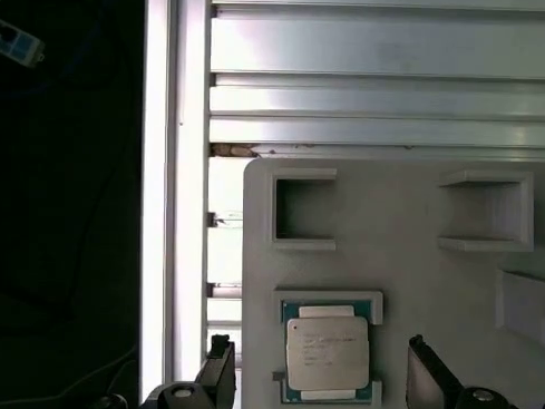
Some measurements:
From the viewpoint of this photo, the grey holder plate near x=408, y=265 is 241 millimetres away.
The range from the camera to the cpu near x=327, y=350 is 227 millimetres.
From the lens, the ribbed counter near x=408, y=42 is about 249 millimetres away.
Between the spot at pixel x=18, y=290 and the spot at pixel x=251, y=123, the greater distance from the camera belongs to the spot at pixel x=18, y=290.
